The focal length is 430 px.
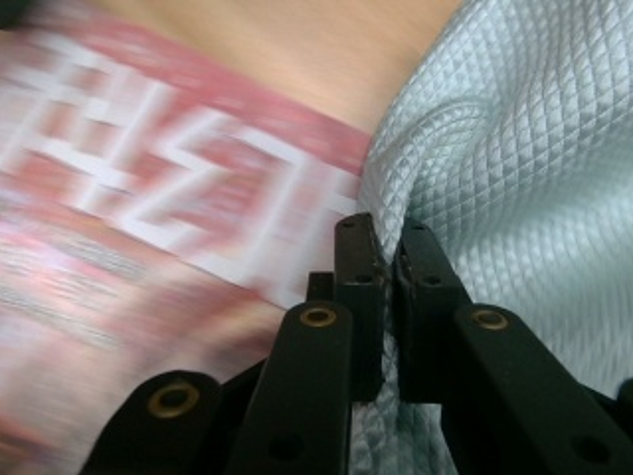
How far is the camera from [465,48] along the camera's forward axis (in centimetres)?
10.6

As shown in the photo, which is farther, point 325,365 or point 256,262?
point 256,262

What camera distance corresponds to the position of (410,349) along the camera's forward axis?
0.077m

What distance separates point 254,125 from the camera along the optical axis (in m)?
0.127

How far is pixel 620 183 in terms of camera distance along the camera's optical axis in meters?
0.110

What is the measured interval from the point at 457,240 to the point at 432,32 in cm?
7.5

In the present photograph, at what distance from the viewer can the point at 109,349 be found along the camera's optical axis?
0.370 ft

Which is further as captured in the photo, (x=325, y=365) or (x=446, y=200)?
(x=446, y=200)

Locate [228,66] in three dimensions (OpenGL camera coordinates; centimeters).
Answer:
(-2.6, 5.2, -13.1)

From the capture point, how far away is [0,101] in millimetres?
125

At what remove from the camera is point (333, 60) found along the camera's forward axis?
0.133 m

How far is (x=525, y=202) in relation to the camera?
0.103m

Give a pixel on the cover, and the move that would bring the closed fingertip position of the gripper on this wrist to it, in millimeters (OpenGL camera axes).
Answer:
[123,198], offset (-69, 19, -9)

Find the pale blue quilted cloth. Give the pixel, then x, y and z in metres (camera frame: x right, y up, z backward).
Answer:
(558,169), at (0.059, 0.017, -0.100)

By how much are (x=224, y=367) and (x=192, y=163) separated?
0.187 ft

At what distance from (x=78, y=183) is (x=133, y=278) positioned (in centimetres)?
3.1

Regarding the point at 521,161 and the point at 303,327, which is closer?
the point at 303,327

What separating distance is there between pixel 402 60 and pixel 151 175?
0.084 m

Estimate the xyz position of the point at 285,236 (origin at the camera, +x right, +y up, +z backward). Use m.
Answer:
(-0.008, 0.000, -0.121)
